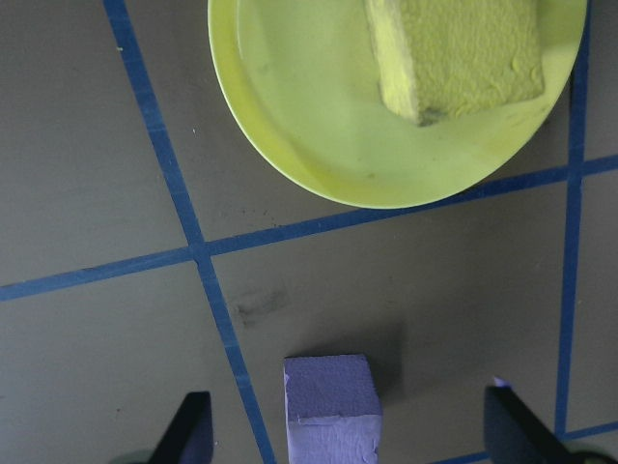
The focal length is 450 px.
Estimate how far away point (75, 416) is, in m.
0.320
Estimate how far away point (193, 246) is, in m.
0.274
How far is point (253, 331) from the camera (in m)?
0.303
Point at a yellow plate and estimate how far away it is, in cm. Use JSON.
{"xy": [296, 70], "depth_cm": 23.6}
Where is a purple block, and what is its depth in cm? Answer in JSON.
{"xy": [333, 411], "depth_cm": 26.8}
